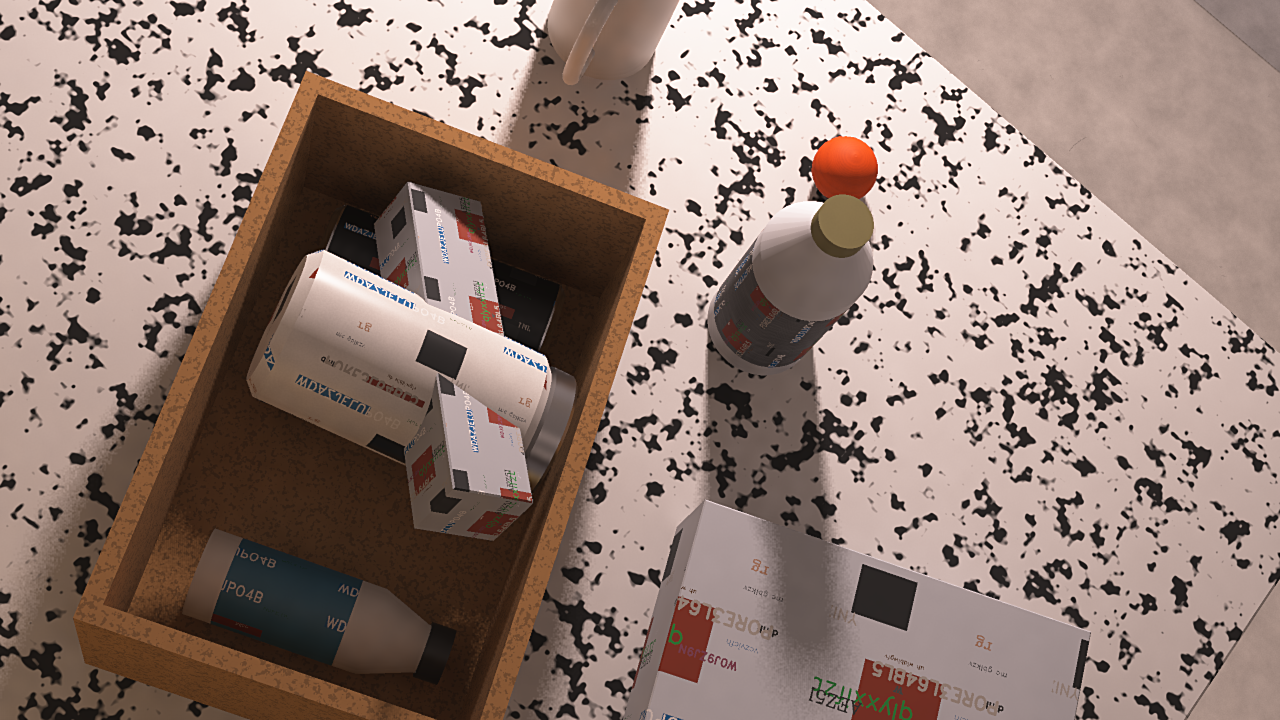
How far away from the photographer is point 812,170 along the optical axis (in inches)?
44.40

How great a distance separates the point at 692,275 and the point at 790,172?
96 mm

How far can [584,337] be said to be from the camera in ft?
3.53

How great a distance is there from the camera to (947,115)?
46.59 inches

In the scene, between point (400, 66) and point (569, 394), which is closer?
point (569, 394)

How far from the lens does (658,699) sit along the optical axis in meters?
0.96

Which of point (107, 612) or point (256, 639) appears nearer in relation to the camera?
point (107, 612)

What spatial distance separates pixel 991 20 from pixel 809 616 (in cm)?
137.5

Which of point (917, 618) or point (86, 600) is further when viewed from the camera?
point (917, 618)

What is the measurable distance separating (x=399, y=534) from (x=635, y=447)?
0.14 m

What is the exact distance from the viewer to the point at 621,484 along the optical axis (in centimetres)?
105.5

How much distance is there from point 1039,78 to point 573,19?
122.7cm

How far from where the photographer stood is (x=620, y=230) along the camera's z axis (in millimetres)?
999

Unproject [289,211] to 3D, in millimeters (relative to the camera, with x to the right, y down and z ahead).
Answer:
(-194, -82, 1037)

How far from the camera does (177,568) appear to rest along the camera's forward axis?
0.98 meters

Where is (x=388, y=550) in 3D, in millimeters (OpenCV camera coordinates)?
(-135, 102, 1010)

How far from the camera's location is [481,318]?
94.1cm
